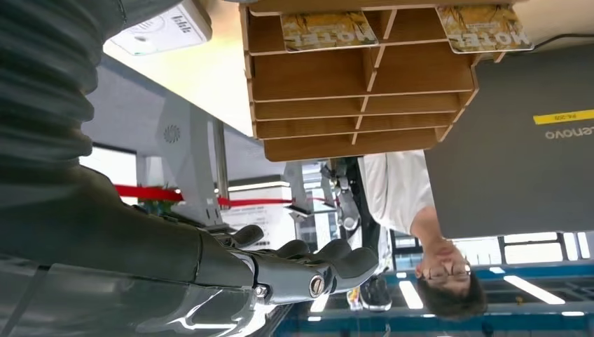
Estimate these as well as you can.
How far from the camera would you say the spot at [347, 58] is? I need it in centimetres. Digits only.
27.6
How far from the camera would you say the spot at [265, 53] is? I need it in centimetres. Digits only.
21.5
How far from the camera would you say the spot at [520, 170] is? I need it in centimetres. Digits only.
37.5
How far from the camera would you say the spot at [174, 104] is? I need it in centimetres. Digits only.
151.1
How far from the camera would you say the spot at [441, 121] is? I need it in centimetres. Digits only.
31.5
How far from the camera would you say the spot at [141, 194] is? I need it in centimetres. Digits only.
127.5
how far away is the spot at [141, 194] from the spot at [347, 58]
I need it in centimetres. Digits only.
123.9
